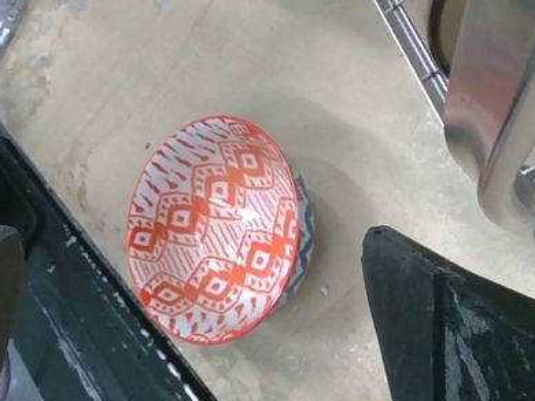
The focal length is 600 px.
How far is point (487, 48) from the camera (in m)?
0.100
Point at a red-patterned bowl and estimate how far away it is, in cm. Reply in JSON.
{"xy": [222, 210], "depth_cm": 35.9}
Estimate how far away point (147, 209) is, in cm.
35.0
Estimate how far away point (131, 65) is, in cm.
46.3
